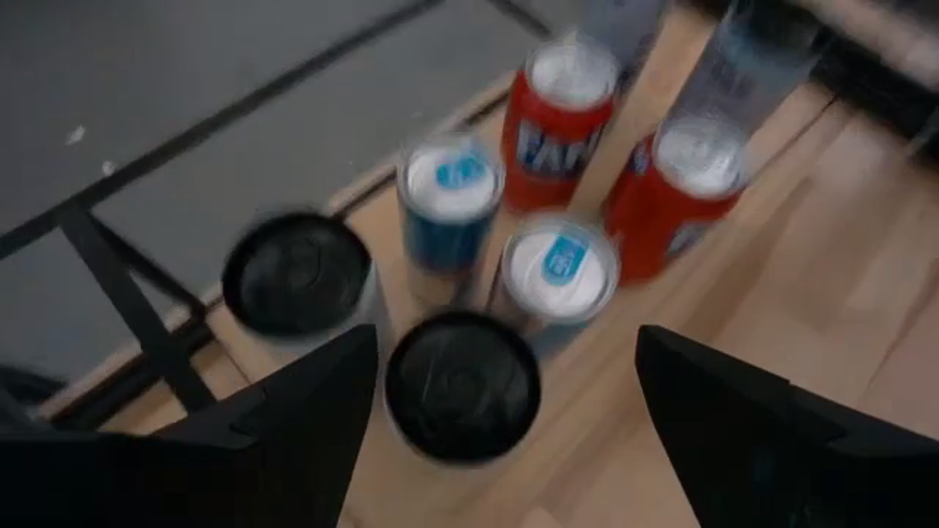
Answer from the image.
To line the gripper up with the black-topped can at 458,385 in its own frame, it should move 2cm left and 4cm down.
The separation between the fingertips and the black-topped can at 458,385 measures 6cm.
